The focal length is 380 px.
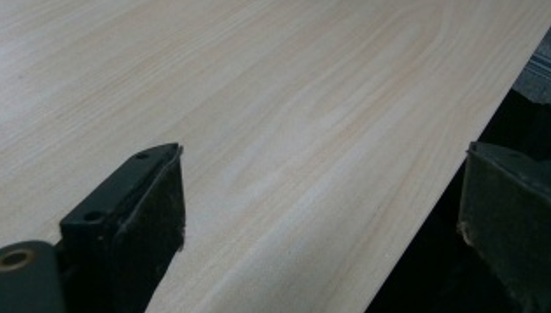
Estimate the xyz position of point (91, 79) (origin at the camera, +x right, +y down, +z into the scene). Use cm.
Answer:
(-8.9, -3.7, 18.5)

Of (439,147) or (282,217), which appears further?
(439,147)

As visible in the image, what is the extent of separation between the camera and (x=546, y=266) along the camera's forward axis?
0.219 feet

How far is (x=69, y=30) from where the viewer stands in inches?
7.98

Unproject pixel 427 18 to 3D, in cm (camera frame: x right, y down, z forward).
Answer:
(9.4, -8.5, 22.5)

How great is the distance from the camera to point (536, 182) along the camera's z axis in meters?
0.071

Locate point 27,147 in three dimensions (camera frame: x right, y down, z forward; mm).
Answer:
(-104, -4, 162)

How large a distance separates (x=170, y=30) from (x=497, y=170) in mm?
180

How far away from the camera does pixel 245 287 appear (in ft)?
0.444

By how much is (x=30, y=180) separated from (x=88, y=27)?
9.5 cm

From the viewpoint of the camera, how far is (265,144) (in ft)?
0.553

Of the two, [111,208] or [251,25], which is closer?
[111,208]

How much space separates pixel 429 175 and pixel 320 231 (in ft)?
0.184

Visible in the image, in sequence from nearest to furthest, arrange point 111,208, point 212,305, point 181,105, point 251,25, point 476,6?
point 111,208, point 212,305, point 181,105, point 251,25, point 476,6

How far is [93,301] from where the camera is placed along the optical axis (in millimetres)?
69

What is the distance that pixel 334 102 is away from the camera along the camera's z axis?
18.4 cm

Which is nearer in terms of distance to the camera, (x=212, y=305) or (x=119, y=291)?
(x=119, y=291)

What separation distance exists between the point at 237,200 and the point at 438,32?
0.520 feet

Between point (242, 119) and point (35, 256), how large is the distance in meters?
0.118

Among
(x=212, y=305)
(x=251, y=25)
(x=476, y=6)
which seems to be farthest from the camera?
(x=476, y=6)

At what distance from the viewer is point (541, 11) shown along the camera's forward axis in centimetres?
23.5

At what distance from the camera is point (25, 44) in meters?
0.195

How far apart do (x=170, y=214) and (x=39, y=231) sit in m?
0.079
